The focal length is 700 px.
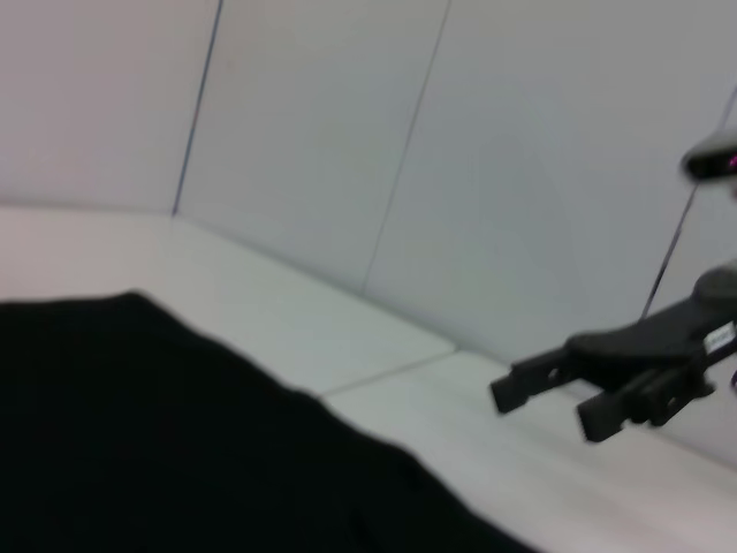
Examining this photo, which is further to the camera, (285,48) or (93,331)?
(285,48)

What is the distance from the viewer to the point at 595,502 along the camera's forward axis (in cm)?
63.9

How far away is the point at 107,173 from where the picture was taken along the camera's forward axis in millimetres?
1094

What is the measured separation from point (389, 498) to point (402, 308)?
1.753ft

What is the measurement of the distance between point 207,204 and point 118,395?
67.8 cm

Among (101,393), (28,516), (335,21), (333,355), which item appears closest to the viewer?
(28,516)

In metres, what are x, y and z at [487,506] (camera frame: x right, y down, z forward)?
(0.103, 0.184, 0.575)

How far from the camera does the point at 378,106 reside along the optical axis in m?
1.029

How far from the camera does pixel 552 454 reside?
28.16 inches

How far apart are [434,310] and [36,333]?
1.846ft

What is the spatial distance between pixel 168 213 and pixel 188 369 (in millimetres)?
634

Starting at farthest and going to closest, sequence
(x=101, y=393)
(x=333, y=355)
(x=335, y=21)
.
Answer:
1. (x=335, y=21)
2. (x=333, y=355)
3. (x=101, y=393)

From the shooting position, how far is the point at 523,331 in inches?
37.64

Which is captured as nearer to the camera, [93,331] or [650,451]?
[93,331]

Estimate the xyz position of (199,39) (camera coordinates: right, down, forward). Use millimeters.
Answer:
(-255, -383, 1121)

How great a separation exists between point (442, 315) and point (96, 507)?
0.657 m

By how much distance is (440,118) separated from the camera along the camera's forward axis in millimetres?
986

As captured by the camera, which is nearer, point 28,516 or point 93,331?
point 28,516

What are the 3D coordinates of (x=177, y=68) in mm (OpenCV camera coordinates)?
(-288, -335, 1113)

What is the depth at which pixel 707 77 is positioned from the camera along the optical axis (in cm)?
81.3

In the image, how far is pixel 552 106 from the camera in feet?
2.971

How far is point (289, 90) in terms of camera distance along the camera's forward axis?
109.5 cm

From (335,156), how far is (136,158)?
32.3 centimetres
